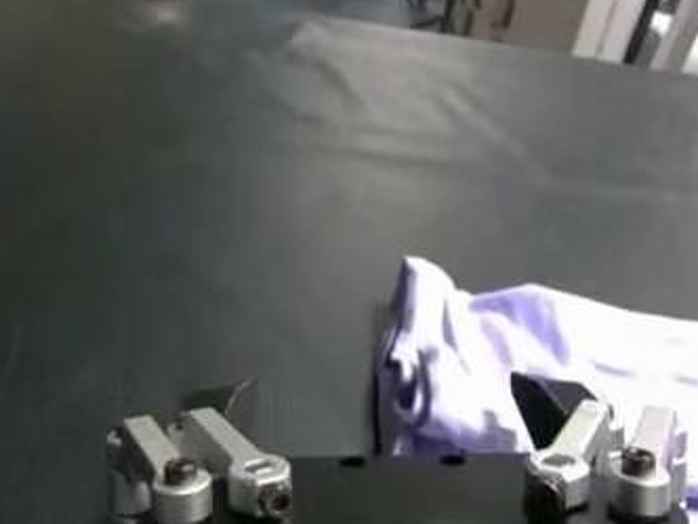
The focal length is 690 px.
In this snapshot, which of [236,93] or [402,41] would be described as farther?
[402,41]

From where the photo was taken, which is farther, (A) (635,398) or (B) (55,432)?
(A) (635,398)

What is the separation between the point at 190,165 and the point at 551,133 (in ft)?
0.780

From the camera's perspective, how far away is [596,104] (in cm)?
49.6

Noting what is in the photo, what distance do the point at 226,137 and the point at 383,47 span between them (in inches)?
7.33

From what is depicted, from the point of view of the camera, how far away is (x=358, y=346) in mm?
271

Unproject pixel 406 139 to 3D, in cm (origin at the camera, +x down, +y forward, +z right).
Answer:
(-7.2, 40.4, 3.4)

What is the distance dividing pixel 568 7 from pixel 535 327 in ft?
3.978

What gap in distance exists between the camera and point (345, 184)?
35.7 cm

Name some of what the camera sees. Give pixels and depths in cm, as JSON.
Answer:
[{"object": "shirt", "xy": [696, 407], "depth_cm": 27.0}]

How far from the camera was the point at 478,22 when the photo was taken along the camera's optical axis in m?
1.796

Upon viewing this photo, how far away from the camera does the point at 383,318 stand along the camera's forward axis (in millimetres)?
286

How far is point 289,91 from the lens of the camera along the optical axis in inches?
16.75

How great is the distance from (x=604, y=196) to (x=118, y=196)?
266mm

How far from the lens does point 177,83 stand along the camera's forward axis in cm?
41.1

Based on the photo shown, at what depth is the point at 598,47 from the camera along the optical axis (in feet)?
4.247

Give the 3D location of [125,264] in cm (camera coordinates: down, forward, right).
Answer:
(0.1, 28.4, -9.1)

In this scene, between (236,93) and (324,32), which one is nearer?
(236,93)
